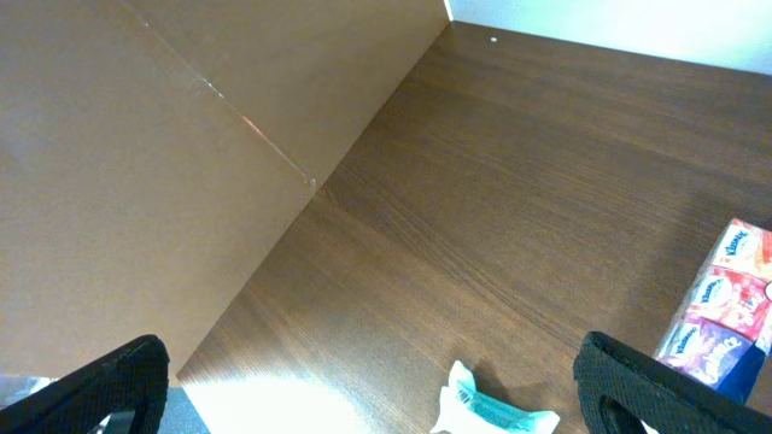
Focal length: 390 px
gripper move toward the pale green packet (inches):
right 3.6 / down 11.4 / forward 8.0
